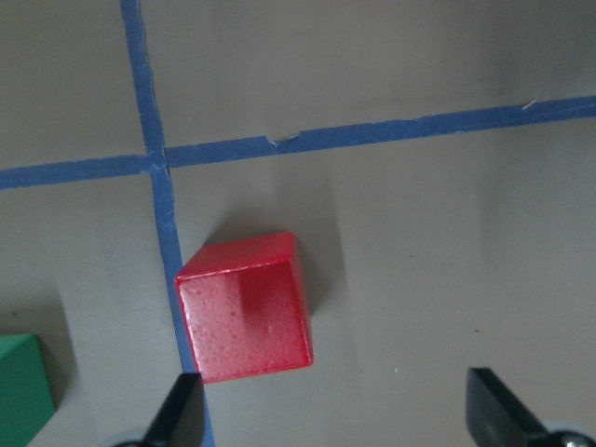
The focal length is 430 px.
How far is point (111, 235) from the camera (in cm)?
21.7
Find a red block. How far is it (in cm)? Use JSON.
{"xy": [240, 288], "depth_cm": 17.3}
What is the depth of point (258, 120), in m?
0.208
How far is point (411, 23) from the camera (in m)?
0.200
